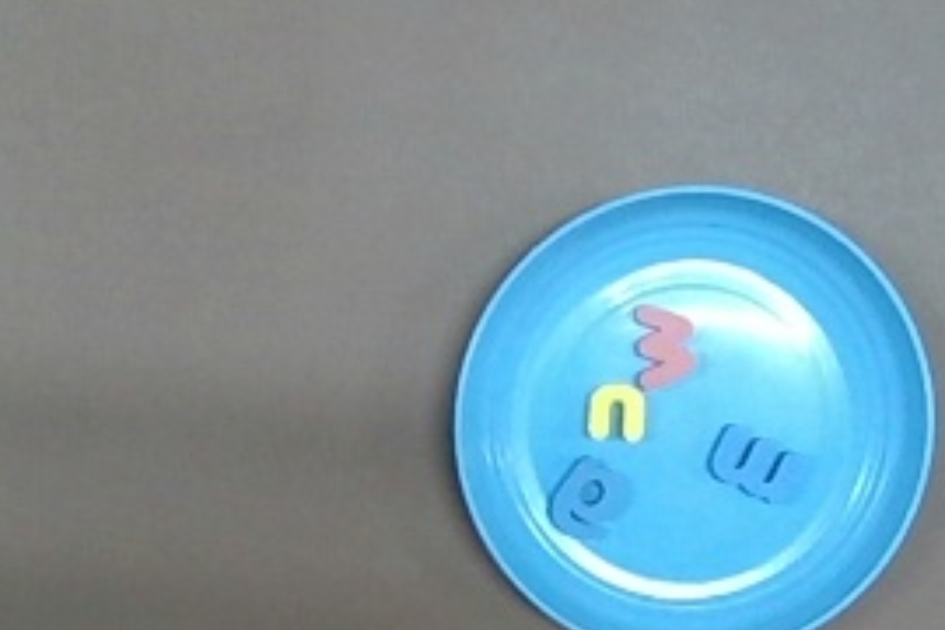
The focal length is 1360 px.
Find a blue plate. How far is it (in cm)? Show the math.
Position in the image: (694, 383)
Opposite edges: (456, 423), (932, 423)
Span in pixels = 932 − 456 = 476 px
Actual span ≈ 19.6 cm
Depth = focal length × actual span / span in pixels = 1360 × 19.6 / 476 = 56.0 cm
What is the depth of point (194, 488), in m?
0.588
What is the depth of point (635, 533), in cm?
58.1
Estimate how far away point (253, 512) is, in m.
0.589
